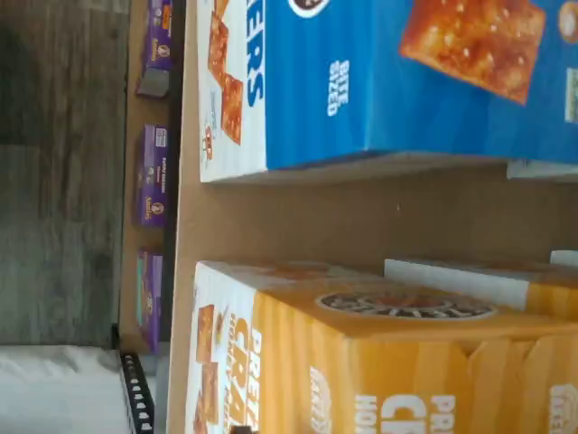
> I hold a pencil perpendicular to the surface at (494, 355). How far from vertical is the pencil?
~3 degrees
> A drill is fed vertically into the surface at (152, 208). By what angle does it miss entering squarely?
~2 degrees
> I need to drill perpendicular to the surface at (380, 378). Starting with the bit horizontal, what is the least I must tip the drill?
~69 degrees
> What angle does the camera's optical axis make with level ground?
~71 degrees
